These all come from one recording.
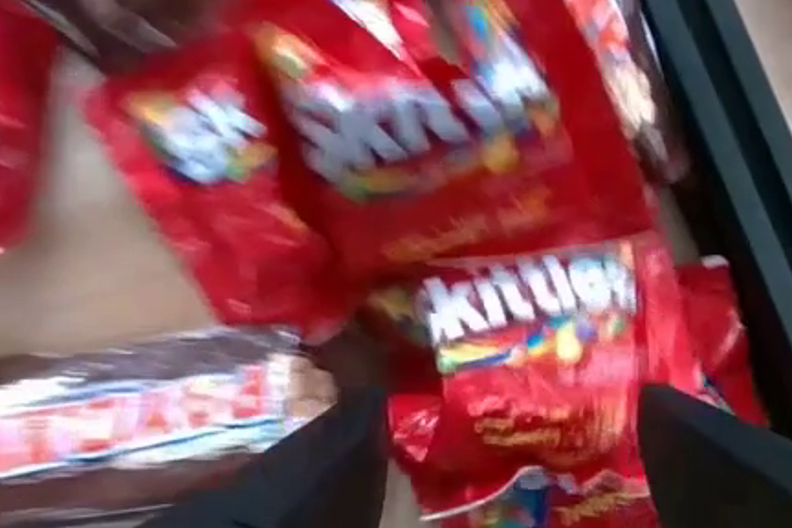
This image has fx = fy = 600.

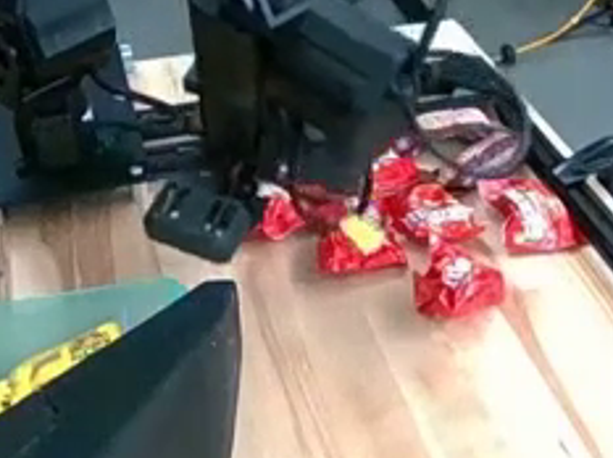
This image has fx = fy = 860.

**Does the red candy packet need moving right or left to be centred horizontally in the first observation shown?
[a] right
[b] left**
a

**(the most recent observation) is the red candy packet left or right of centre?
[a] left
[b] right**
b

